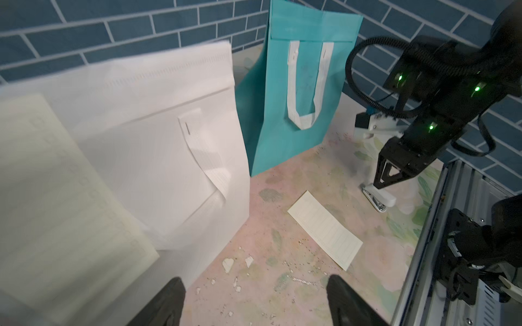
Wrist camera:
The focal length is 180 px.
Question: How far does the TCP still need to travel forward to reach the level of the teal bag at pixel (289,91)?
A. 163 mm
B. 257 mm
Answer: B

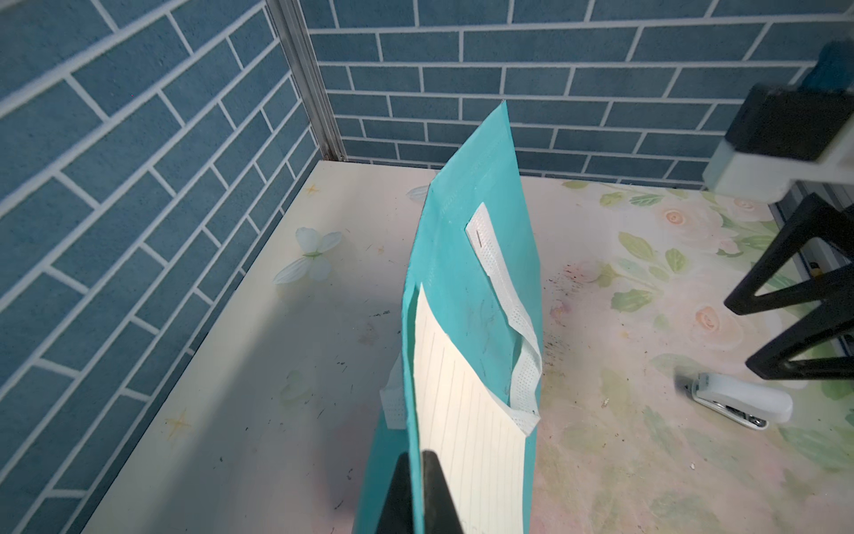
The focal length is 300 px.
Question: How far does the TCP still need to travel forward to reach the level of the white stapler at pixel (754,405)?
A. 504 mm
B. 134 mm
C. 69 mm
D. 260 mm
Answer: B

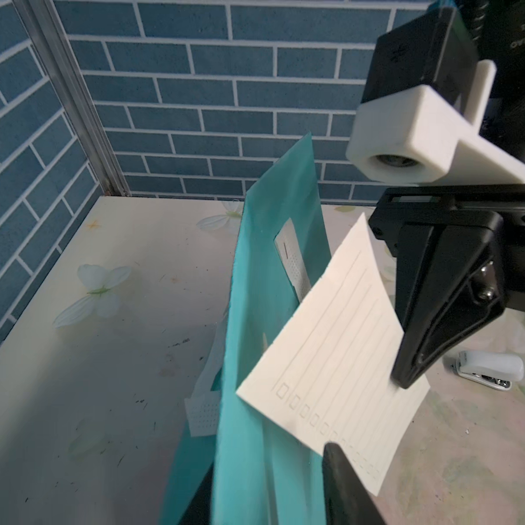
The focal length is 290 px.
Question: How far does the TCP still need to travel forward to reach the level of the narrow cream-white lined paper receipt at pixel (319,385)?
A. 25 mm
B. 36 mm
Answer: A

